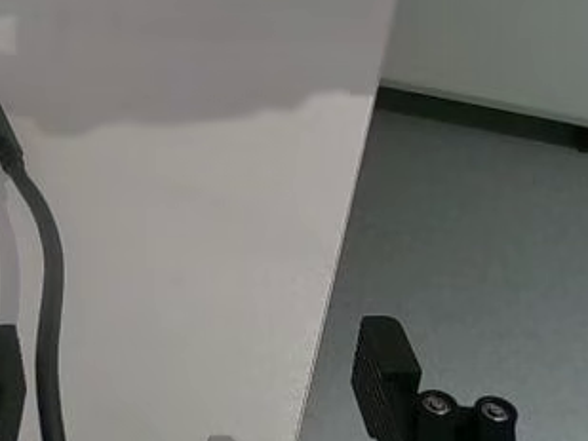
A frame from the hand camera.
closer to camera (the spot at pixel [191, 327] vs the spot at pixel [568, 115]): The spot at pixel [191, 327].
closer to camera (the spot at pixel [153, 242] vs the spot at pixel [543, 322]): The spot at pixel [153, 242].
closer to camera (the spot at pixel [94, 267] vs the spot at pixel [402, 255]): The spot at pixel [94, 267].
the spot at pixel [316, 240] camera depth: 21.7 cm.
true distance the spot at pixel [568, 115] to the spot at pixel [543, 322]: 27.7 cm.
